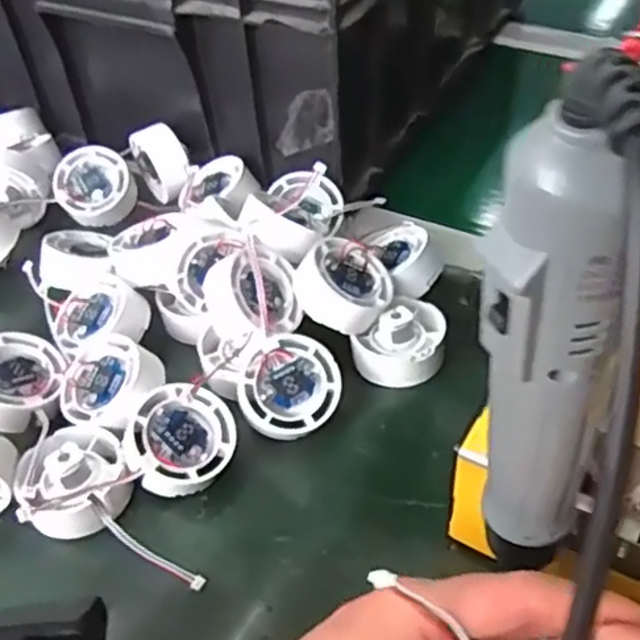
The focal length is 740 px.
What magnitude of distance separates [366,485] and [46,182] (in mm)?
341

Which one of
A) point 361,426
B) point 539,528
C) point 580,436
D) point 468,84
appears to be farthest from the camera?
point 468,84

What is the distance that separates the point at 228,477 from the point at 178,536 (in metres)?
0.040

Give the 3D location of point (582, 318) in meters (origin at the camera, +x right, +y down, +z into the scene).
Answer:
(0.061, 0.000, 0.170)

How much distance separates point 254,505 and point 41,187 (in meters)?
0.308

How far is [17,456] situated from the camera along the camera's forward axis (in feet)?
1.255

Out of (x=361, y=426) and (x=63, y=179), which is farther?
(x=63, y=179)

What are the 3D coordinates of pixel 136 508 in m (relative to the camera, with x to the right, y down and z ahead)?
(-0.097, 0.100, 0.389)

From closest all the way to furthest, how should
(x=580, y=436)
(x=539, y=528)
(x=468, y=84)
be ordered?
(x=580, y=436) → (x=539, y=528) → (x=468, y=84)

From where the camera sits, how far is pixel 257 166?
1.731ft

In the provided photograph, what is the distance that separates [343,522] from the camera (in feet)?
1.234

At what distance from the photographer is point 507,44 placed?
0.775 m

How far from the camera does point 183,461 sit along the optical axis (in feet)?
1.231

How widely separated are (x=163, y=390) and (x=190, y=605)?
0.358 ft

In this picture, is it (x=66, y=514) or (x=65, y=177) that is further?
(x=65, y=177)

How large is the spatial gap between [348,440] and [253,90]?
24.5cm

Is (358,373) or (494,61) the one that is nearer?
(358,373)

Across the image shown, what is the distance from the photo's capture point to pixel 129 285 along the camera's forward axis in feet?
1.498

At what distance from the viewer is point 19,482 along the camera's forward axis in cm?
37.4

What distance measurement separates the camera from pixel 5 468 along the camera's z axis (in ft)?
1.226

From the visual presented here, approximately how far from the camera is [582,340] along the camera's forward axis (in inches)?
6.92

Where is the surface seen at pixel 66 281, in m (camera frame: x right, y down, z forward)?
(-0.160, -0.024, 0.474)

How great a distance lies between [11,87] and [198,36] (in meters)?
0.206
